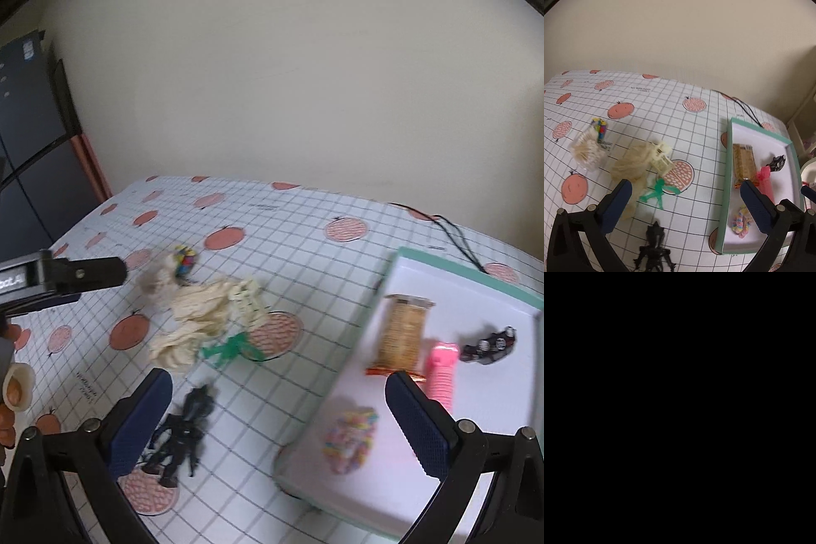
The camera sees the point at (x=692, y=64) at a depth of 43 centimetres.
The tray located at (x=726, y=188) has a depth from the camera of 20 centimetres.
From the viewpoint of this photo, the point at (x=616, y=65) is 49 centimetres away.
